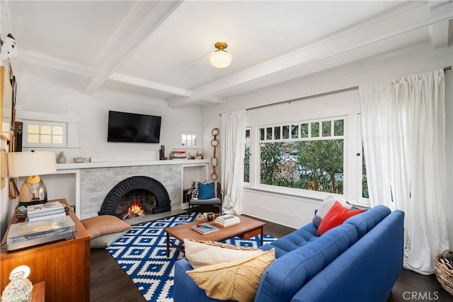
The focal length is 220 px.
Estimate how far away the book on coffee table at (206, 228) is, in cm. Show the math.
Opposite edges: (191, 227), (218, 229)
True span: about 32.9 cm
Apparent span = sqrt((218 - 191)^2 + (229 - 227)^2) = 27 px
Distance from the camera = focal length * true span / apparent span = 220 * 32.9 / 27 = 268.1 cm
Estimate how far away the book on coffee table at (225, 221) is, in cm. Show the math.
Opposite edges: (214, 223), (239, 217)
True span: about 32.9 cm
Apparent span = sqrt((239 - 214)^2 + (223 - 217)^2) = 26 px
Distance from the camera = focal length * true span / apparent span = 220 * 32.9 / 26 = 278.4 cm
